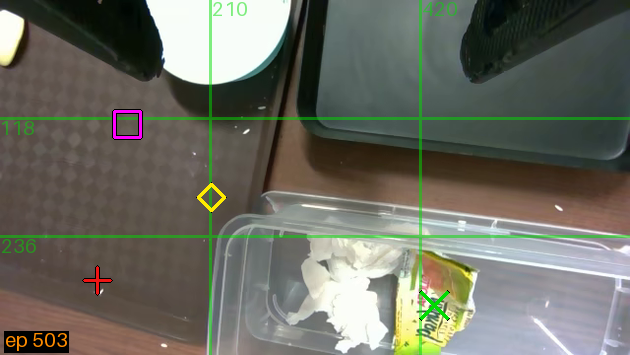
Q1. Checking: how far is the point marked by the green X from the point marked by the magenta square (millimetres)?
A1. About 314 mm.

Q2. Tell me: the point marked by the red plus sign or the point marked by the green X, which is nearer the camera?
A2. The point marked by the green X.

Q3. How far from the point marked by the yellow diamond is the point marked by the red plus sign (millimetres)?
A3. About 150 mm.

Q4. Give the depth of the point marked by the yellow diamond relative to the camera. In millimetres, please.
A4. About 295 mm.

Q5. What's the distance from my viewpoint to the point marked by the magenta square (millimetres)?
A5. About 298 mm.

